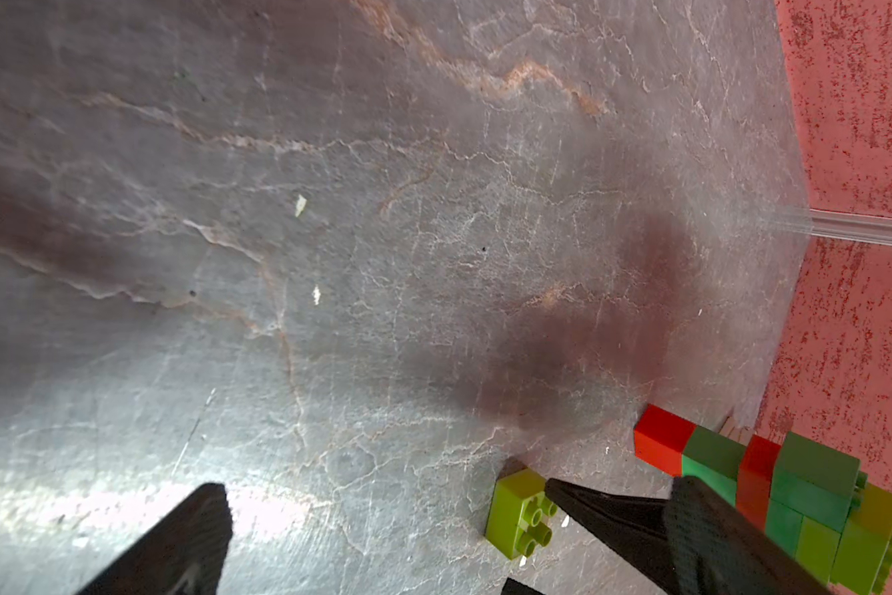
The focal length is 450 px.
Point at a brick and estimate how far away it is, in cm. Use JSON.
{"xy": [522, 512], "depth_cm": 23.7}
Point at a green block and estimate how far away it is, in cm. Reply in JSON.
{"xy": [786, 492], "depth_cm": 29.2}
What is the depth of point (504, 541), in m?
0.241
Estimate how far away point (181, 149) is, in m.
0.117
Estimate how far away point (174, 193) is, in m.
0.118
